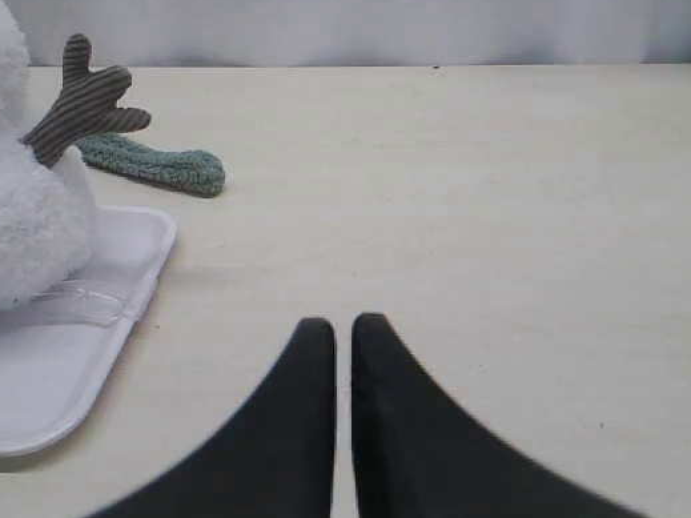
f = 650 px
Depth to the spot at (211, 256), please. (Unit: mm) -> 439
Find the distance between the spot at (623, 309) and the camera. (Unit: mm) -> 413
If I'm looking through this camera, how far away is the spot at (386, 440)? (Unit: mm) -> 77
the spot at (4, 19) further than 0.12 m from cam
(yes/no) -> yes
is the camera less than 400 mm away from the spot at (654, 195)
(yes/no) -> no
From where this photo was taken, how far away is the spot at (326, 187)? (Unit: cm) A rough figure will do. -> 51
